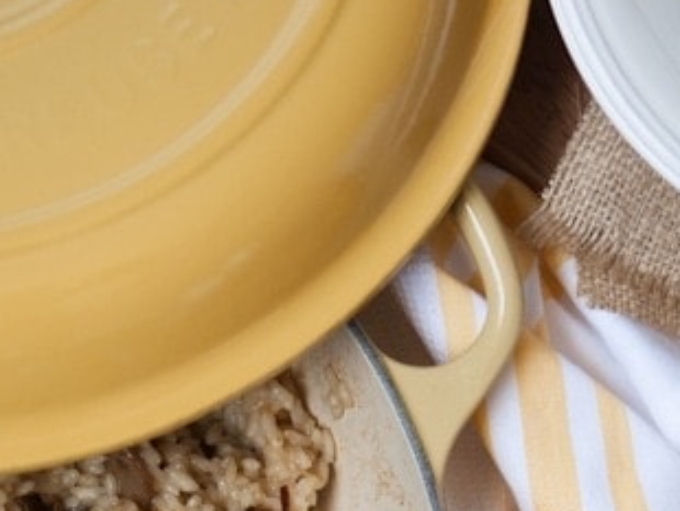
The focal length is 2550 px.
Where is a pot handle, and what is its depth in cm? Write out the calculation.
Location: (485, 351)
Opposite edges: (435, 474), (494, 209)
Size in the image = √((494 - 435)² + (474 - 209)²) = 271 px
Physical size ≈ 7.0 cm
Depth = focal length × physical size / size in the image = 2550 × 7.0 / 271 = 65.9 cm
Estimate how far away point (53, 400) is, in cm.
62.1
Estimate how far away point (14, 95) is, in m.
0.592
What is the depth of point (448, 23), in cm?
63.1
